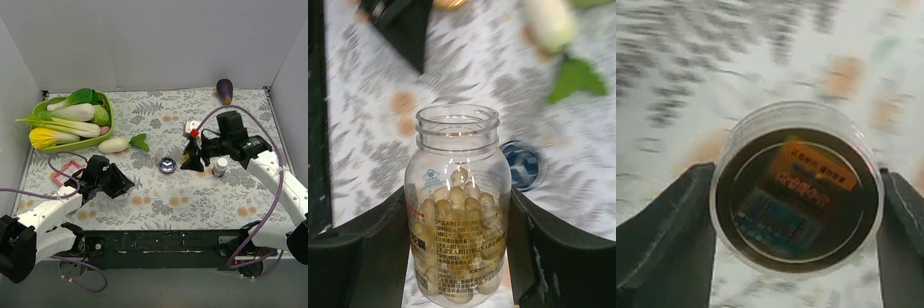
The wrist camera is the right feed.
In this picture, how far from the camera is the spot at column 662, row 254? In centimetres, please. 9.1 cm
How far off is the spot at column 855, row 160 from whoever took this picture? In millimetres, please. 111 mm
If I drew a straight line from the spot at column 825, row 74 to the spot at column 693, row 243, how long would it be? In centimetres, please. 12.6 cm
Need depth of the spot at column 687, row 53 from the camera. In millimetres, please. 168 mm
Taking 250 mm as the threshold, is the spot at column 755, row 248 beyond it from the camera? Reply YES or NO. NO
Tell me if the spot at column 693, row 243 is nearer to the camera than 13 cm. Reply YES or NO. YES
